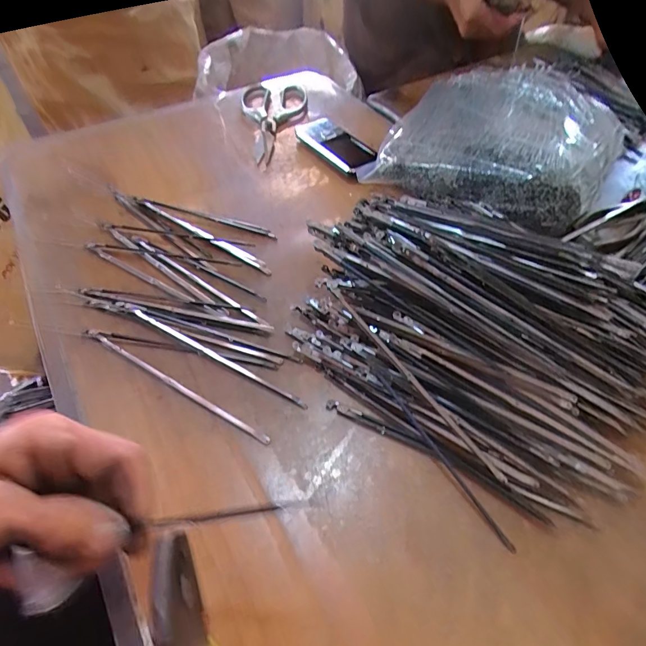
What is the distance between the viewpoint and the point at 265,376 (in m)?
0.319

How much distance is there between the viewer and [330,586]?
9.23 inches

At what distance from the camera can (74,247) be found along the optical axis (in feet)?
1.340

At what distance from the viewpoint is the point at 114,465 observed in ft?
0.620

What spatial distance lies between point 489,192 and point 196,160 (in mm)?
437

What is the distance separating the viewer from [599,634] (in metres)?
0.219

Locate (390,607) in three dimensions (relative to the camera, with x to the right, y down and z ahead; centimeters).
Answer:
(3.8, 16.3, 22.7)

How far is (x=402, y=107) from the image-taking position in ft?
1.926

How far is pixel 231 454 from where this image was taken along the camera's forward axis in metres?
0.283

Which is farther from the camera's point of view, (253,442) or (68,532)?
(253,442)

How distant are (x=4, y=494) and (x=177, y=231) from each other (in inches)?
11.81

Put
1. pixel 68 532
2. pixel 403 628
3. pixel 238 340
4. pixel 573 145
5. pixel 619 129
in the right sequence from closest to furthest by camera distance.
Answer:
1. pixel 68 532
2. pixel 403 628
3. pixel 238 340
4. pixel 573 145
5. pixel 619 129

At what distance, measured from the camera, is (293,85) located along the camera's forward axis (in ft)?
2.073

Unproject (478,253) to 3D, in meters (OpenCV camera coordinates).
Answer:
(0.119, -0.053, 0.304)

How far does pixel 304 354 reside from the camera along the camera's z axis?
1.069 ft

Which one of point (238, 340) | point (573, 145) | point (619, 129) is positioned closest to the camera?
point (238, 340)

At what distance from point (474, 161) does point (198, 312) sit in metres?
0.326

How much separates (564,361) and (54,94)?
3.687ft

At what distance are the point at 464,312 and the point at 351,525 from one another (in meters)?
0.163

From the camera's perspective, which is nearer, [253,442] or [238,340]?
[253,442]

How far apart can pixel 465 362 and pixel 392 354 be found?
0.175ft

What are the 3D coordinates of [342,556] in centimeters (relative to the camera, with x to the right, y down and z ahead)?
(1.2, 14.3, 24.4)

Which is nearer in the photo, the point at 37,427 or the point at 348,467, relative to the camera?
the point at 37,427
